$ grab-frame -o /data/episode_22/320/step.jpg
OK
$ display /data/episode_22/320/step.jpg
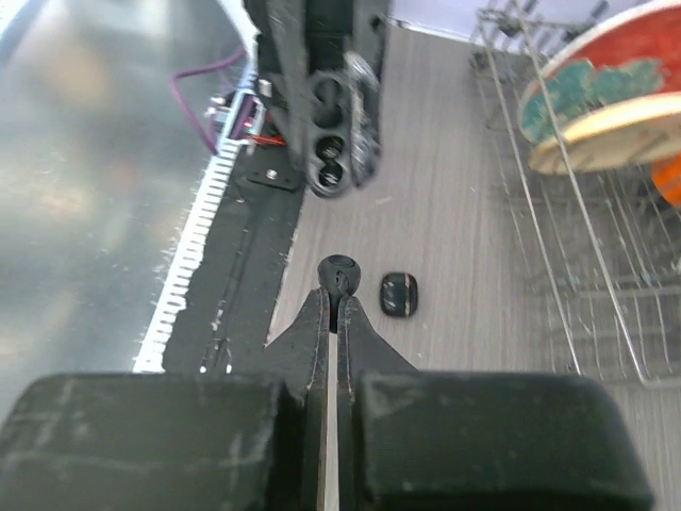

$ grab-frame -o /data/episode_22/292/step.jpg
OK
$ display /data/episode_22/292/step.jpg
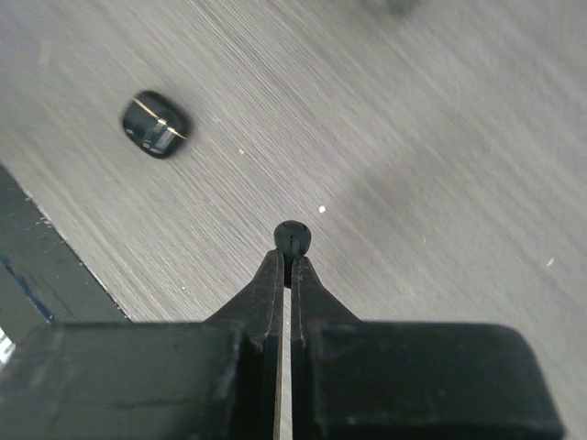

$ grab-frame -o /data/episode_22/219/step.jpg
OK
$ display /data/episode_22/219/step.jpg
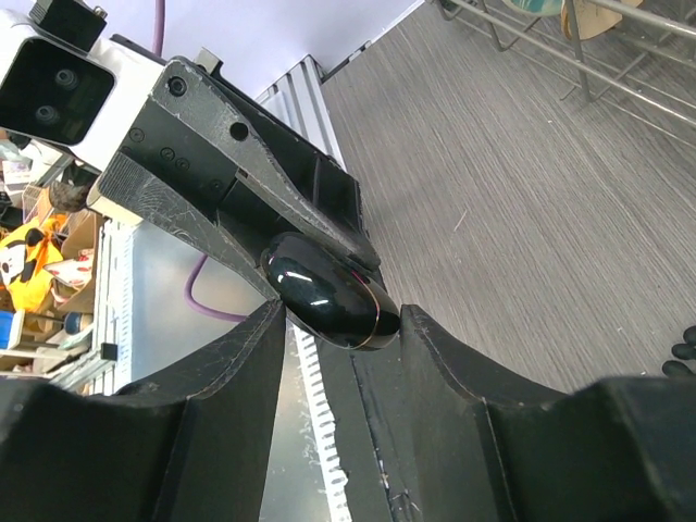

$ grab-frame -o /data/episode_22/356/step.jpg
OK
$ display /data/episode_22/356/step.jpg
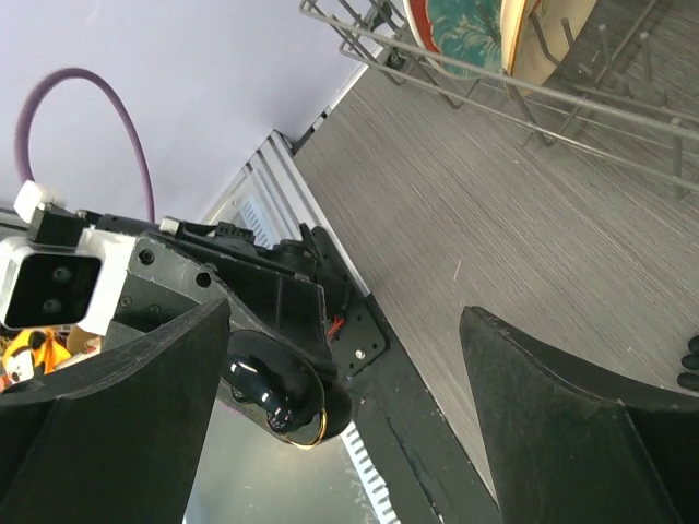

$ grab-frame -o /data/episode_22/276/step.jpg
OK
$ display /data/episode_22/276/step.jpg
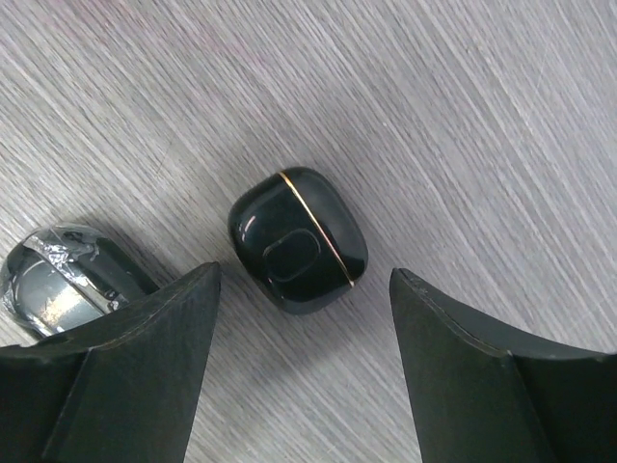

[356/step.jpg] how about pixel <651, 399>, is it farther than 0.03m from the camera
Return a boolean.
true
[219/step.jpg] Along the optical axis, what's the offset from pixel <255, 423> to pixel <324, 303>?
It's 0.037m deeper.
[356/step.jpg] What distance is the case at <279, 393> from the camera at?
I'd say 0.154m.
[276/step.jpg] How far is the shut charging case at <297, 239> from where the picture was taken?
That's 0.130m.
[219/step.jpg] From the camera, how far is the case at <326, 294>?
That's 0.136m.
